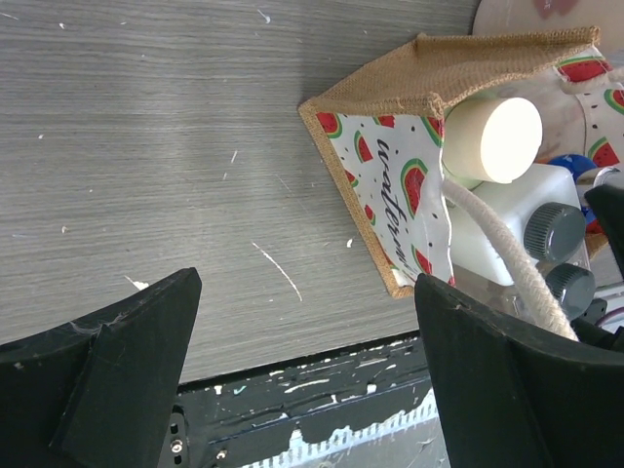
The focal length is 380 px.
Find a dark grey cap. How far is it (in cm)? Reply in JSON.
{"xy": [556, 228], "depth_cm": 21.0}
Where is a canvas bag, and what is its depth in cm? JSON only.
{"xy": [375, 126], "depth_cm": 25.6}
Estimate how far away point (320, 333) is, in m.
0.389
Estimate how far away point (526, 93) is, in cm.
27.7
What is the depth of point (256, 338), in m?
0.361
